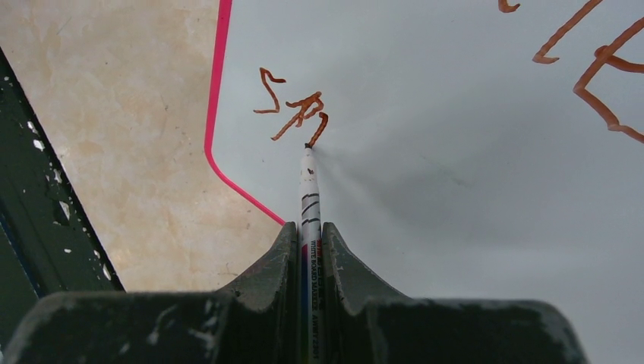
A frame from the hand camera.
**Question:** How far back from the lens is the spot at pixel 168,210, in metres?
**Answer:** roughly 0.279 metres

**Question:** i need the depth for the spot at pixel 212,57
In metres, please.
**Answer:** roughly 0.273 metres

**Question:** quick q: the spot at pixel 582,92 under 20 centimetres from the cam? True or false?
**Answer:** true

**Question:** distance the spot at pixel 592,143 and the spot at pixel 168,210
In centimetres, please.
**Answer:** roughly 28.3 centimetres

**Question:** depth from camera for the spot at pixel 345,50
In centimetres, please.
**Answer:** roughly 13.8 centimetres

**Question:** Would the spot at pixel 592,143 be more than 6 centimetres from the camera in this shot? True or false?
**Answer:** true

